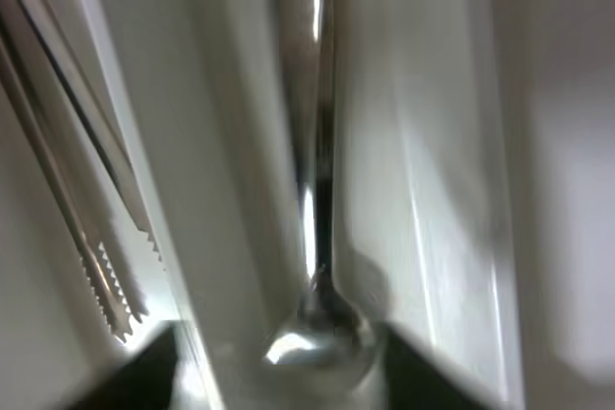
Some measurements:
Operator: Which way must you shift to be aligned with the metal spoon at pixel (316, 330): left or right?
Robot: Right.
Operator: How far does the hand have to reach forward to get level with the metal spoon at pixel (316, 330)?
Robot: 5.6 centimetres.
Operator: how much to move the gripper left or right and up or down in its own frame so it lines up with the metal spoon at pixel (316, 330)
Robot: 1.8 centimetres right; 5.0 centimetres down.
